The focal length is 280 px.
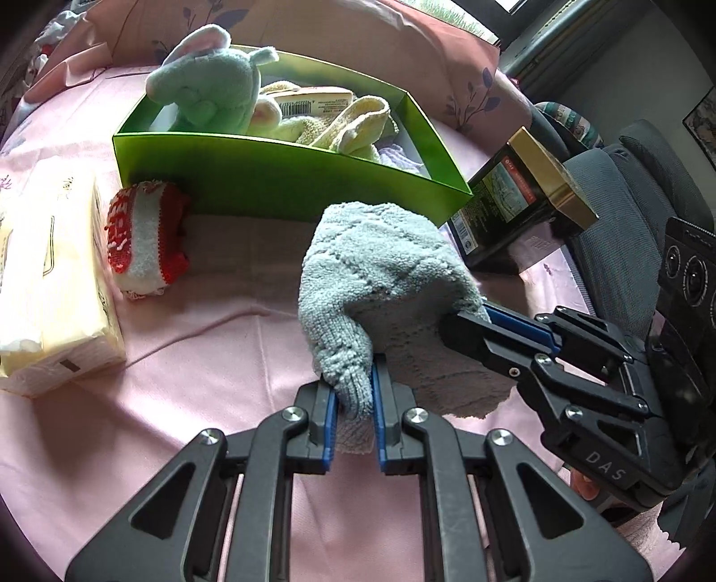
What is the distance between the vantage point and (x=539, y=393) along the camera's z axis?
0.273 feet

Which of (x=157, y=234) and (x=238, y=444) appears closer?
(x=238, y=444)

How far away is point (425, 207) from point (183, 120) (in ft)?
0.675

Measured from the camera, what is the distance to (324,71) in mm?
244

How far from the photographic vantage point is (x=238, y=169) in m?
0.145

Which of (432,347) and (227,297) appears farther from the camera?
(227,297)

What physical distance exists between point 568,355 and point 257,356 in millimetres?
176

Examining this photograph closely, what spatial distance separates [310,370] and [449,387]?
81mm

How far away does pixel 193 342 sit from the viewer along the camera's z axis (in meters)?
0.136

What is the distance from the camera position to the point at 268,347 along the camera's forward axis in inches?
6.13

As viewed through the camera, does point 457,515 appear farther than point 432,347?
No

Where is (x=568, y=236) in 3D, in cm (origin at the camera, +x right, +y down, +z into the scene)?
(24.9, -6.7, 25.1)

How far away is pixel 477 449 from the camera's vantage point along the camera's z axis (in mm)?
67

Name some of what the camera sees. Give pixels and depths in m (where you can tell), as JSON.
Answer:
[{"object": "pink bed sheet", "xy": [201, 340], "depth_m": 0.139}, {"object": "grey towel", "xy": [380, 264], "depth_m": 0.105}, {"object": "tissue pack", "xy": [49, 278]}, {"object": "pale green plush toy", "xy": [210, 89], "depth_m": 0.122}, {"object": "green box", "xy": [287, 179], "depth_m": 0.163}]

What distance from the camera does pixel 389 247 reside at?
0.357 feet

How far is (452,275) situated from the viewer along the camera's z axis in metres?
0.108

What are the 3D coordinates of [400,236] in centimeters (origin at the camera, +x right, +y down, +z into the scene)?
(1.8, -2.4, 11.5)

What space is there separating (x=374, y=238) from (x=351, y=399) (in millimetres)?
64
